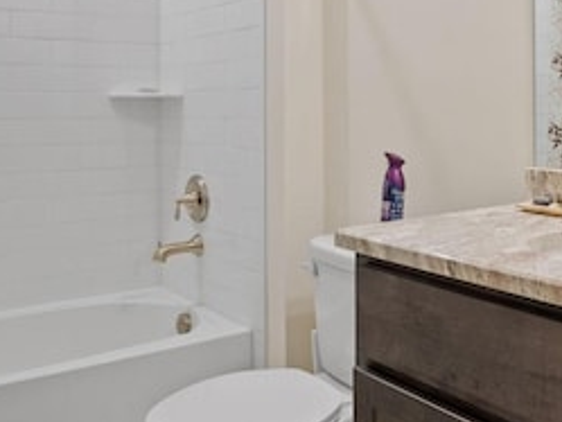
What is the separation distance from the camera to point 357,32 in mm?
2058

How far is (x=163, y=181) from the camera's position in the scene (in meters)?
3.01

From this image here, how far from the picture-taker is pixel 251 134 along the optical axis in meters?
2.36

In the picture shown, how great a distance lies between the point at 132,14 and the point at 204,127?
0.63m

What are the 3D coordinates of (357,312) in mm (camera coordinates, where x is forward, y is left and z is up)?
(1215, -131, -166)

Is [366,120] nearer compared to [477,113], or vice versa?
[477,113]

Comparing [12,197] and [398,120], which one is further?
[12,197]

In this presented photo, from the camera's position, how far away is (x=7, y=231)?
2.74 metres

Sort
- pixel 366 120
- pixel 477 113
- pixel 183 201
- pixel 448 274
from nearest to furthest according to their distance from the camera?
pixel 448 274 < pixel 477 113 < pixel 366 120 < pixel 183 201

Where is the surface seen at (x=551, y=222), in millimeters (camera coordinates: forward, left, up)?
(1296, -502, -19)

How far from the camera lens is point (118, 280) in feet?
9.82

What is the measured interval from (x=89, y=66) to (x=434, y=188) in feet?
5.27

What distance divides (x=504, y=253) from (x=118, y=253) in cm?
219

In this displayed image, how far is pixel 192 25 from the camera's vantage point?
106 inches

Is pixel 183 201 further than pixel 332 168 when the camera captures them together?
Yes

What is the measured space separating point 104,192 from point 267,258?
0.92 meters

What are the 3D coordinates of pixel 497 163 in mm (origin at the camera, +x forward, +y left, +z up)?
(1658, -516, 115)

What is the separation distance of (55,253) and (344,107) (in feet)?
4.41

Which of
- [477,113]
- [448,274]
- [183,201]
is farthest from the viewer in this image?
[183,201]

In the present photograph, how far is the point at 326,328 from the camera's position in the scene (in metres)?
1.85

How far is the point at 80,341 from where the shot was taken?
284cm

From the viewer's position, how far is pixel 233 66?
2449 millimetres

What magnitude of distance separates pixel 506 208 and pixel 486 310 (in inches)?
22.0
